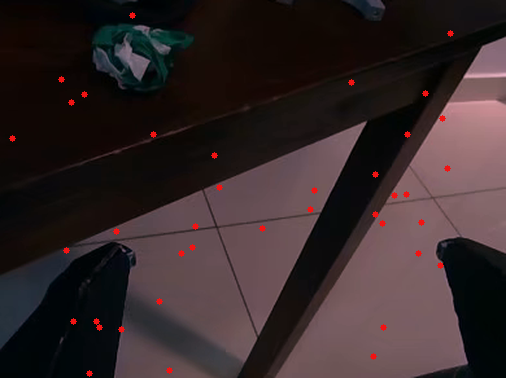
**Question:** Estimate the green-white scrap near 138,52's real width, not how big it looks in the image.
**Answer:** approximately 3.9cm

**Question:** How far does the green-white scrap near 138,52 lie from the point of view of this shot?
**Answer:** approximately 24.3cm

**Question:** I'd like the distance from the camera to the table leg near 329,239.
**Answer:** approximately 59.1cm

